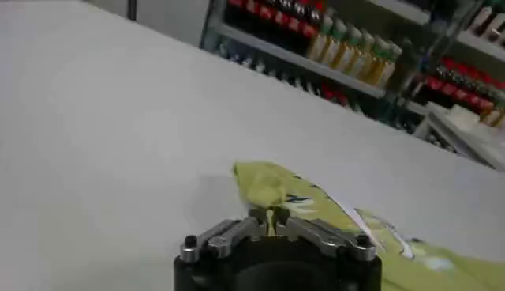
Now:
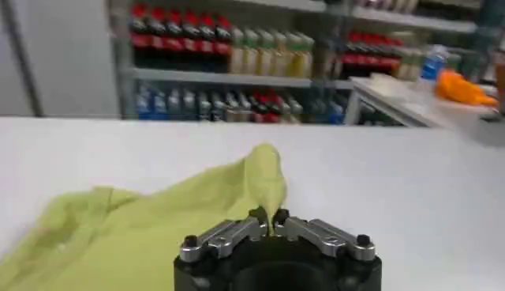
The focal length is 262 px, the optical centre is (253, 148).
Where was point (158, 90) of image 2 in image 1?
[234, 52]
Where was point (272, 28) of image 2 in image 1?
[364, 26]
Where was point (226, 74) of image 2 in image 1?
[302, 57]
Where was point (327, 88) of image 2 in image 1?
[397, 106]
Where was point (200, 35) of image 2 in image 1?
[291, 10]
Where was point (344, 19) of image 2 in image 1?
[444, 40]
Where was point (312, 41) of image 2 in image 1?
[399, 52]
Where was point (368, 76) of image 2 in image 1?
[450, 107]
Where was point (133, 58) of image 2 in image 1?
[224, 15]
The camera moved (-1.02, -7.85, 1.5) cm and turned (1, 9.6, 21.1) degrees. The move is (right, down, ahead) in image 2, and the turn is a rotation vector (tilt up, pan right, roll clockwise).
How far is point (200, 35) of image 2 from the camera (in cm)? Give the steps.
Match in image 1: (291, 10)
Lens distortion: small
Without the rotation = (291, 10) rotated by (-1, -9.6, -21.1) degrees = (197, 19)
Parallax in y = 19 - 35 = -16 px
Pixels from centre = 19 - 148 = -129 px
Depth = (focal length * move down - pixels from centre * move ahead) / parallax = (262 * (-7.85) - (-129) * 1.5) / (-16) = (-2056.7 - (-193.5)) / (-16) = -1863.2 / (-16) = 116.5 cm
